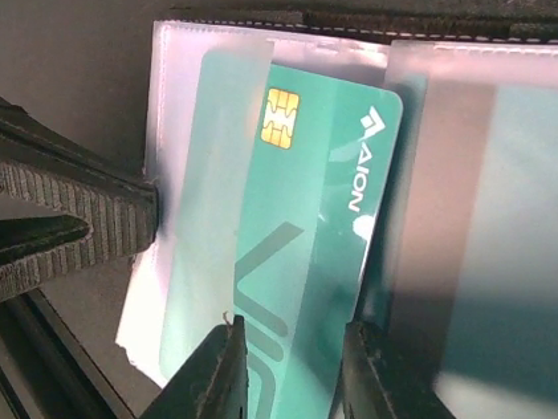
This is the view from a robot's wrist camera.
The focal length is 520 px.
- Please compare the teal credit card located at <313, 235> and the sleeve located at <174, 129> and say which is nearer to the camera.
- the teal credit card
- Work out how far the spot at <370, 235> is from the camera's viewpoint.
- 9.3 centimeters
- Between the spot at <137, 407> and the spot at <0, 100>, what's closest to the camera?
- the spot at <0, 100>
